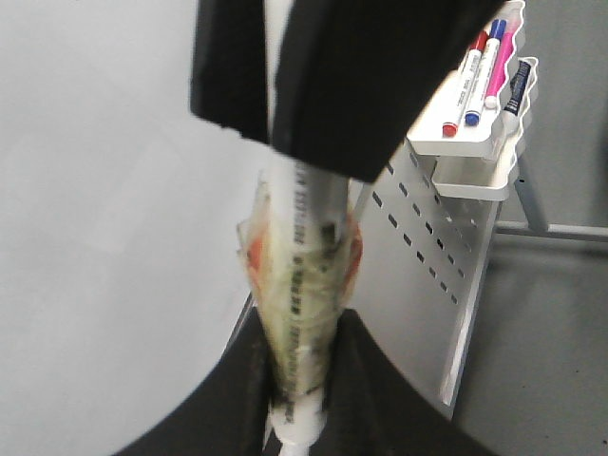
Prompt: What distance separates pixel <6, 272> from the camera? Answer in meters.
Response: I'd estimate 0.202 m.

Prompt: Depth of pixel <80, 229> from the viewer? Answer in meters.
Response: Looks like 0.225 m.

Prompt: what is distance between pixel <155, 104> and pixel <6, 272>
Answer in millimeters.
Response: Around 108 mm.

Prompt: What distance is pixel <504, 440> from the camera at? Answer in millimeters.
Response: It's roughly 884 mm from the lens.

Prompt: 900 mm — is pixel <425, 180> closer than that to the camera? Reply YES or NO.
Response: YES

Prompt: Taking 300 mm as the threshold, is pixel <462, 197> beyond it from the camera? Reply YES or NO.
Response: YES

